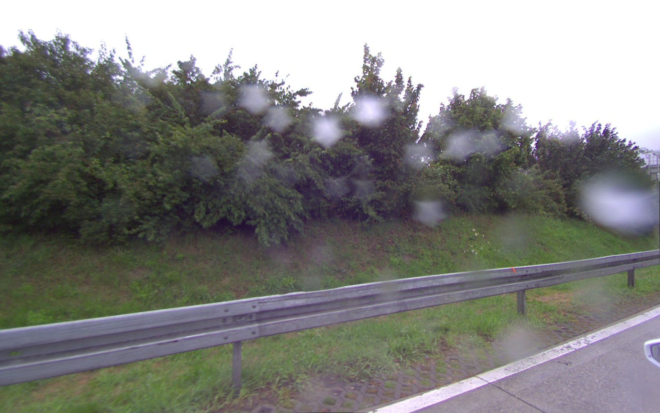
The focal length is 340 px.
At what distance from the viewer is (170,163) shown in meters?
6.14

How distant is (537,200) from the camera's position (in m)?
13.5

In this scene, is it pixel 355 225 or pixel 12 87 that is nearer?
pixel 12 87

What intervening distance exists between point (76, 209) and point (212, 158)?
87.9 inches

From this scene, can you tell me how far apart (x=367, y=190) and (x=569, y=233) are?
9105 millimetres

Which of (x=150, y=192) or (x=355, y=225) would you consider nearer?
(x=150, y=192)

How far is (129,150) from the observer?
19.6ft

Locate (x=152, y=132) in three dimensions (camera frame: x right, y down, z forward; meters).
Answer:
(-3.18, -1.29, 5.97)

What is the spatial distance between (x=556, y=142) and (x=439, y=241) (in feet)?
32.3

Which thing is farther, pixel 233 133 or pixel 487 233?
pixel 487 233

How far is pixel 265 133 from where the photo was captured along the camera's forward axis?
658 cm

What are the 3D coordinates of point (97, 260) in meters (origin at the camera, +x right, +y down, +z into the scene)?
(-3.74, 0.78, 5.37)

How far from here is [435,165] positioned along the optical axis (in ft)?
34.4

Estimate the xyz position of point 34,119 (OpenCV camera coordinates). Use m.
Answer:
(-4.40, -1.26, 5.01)

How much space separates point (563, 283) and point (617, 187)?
1301 cm

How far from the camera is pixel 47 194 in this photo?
5017 millimetres

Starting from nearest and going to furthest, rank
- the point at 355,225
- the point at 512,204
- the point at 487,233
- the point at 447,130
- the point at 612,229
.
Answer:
the point at 355,225
the point at 487,233
the point at 447,130
the point at 512,204
the point at 612,229

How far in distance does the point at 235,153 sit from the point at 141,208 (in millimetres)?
1906

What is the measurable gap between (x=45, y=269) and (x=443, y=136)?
37.0 ft

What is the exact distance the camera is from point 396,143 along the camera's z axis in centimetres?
836

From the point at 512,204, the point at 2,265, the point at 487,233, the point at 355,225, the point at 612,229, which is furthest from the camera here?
the point at 612,229

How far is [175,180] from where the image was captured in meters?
6.10

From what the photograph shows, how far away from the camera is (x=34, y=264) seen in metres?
4.95
